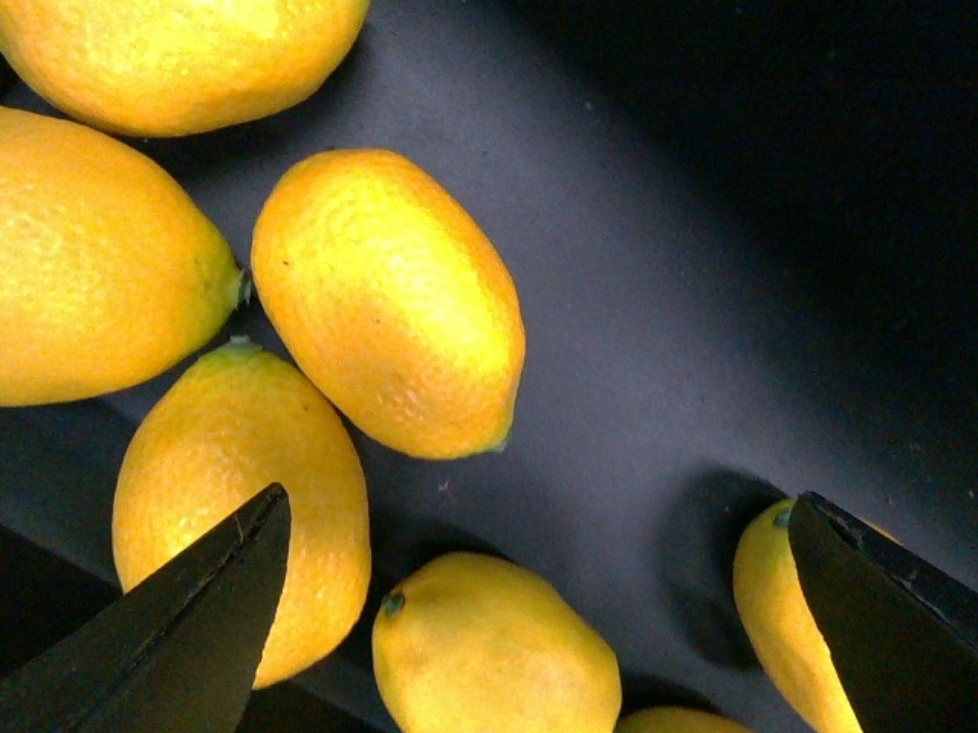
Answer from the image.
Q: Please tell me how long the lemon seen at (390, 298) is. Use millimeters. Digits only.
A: 76
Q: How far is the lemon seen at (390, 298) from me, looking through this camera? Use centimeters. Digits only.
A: 12.3
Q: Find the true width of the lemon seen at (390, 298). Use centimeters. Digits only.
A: 5.0
